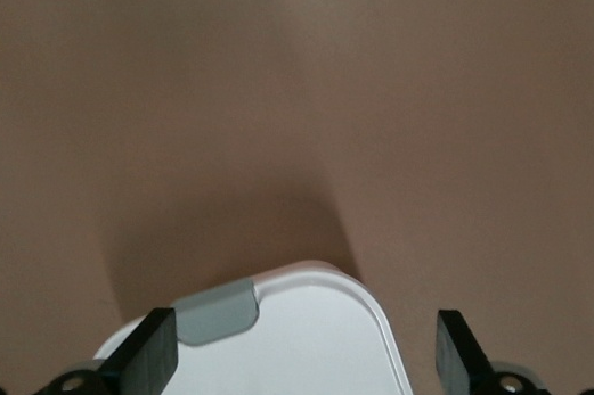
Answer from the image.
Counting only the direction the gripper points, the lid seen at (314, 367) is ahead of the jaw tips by 6 inches.
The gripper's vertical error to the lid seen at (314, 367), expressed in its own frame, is 4 inches down.
